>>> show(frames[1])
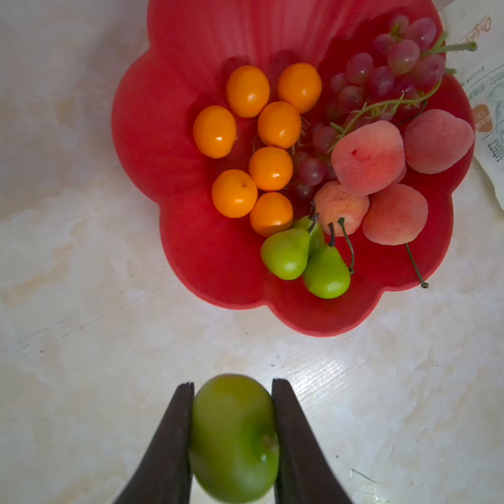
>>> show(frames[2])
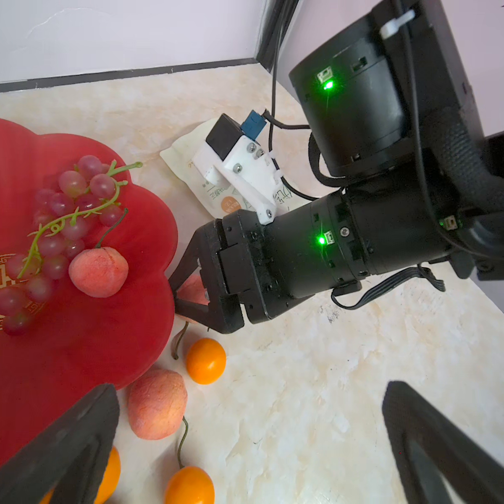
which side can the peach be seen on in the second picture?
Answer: left
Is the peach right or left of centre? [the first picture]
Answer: right
